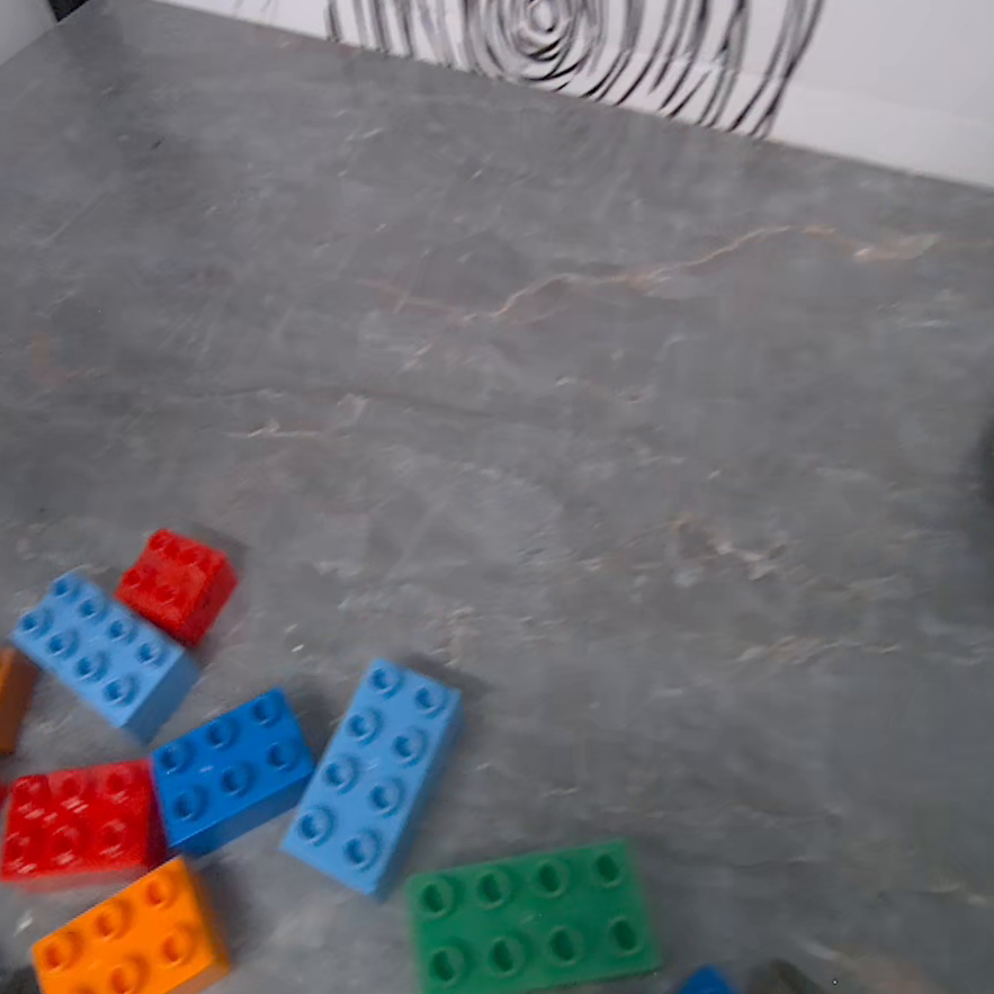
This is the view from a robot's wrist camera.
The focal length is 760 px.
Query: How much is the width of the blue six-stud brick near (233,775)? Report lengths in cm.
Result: The blue six-stud brick near (233,775) measures 4.8 cm across.
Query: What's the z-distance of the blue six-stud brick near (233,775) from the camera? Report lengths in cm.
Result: From where the picture was taken, the blue six-stud brick near (233,775) is about 24.2 cm away.
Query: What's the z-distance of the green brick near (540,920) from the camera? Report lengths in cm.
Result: In this image, the depth of the green brick near (540,920) is roughly 20.7 cm.
